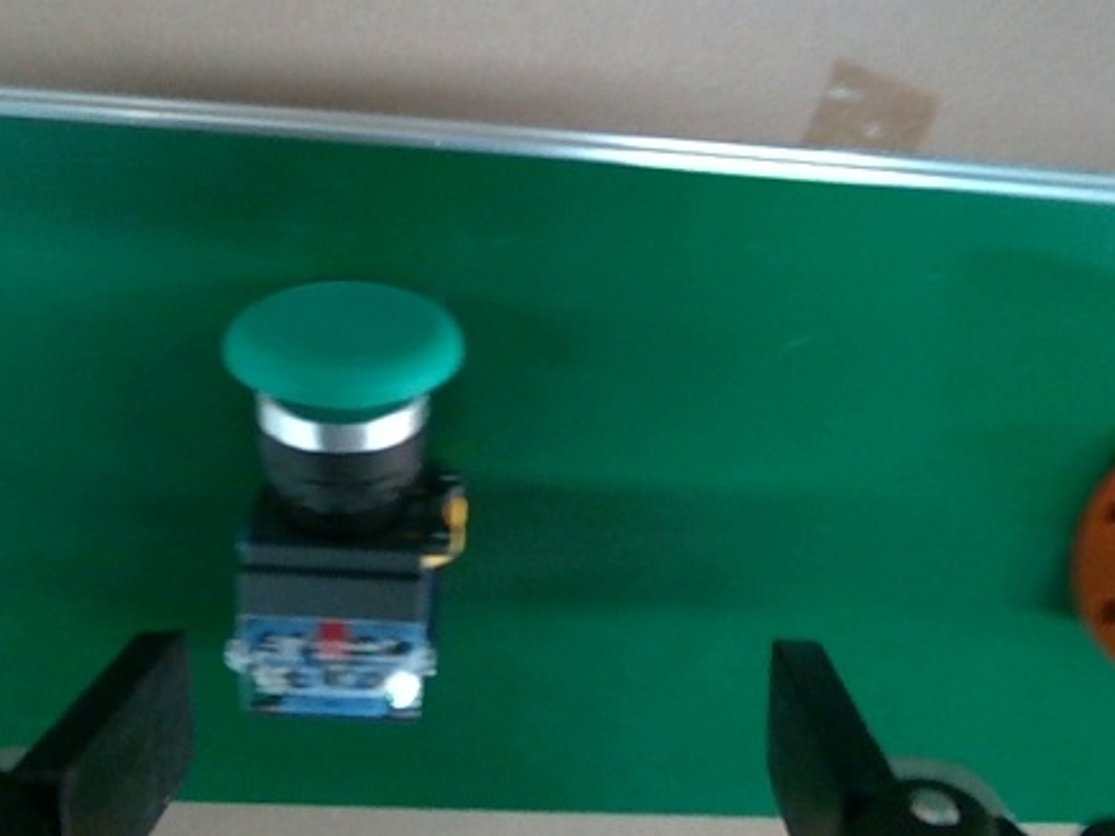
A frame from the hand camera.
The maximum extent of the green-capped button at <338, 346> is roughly 1.6in.
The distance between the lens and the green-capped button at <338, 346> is 6.7in.
